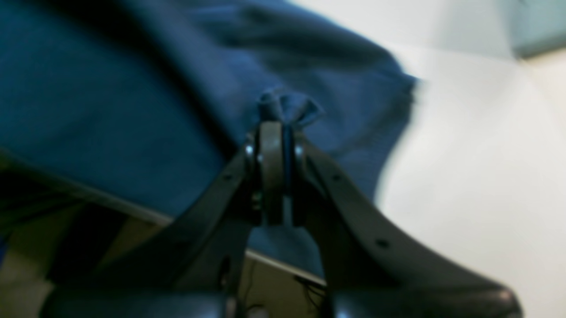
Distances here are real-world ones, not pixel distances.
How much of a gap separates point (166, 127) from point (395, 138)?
214 millimetres

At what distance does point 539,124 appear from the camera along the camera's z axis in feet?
1.106

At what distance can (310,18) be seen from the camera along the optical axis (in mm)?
199

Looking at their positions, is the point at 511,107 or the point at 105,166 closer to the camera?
the point at 105,166

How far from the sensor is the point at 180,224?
6.4 centimetres

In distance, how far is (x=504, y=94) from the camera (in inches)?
12.34

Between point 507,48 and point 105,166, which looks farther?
point 507,48

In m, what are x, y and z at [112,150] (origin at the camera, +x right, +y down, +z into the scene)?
(-0.123, -0.006, 0.174)

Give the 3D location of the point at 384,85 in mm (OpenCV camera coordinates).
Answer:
(96, -70, 229)

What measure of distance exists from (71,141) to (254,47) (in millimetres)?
149

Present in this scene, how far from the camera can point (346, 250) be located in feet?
0.218

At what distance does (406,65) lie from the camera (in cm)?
26.1

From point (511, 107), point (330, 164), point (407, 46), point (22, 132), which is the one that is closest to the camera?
point (330, 164)

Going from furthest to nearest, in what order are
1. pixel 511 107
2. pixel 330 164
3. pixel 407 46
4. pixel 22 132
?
pixel 511 107 > pixel 407 46 > pixel 22 132 > pixel 330 164

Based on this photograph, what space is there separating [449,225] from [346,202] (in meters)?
0.279

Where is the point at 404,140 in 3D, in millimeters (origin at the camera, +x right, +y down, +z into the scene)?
(129, -20, 258)

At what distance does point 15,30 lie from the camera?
0.156m

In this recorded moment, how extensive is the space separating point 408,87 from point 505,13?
0.218m

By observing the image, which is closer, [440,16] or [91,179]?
[91,179]

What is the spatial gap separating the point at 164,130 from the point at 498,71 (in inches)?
15.79

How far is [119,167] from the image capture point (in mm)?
175

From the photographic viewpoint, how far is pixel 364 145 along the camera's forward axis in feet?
0.716

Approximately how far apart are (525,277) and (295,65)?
0.420 meters
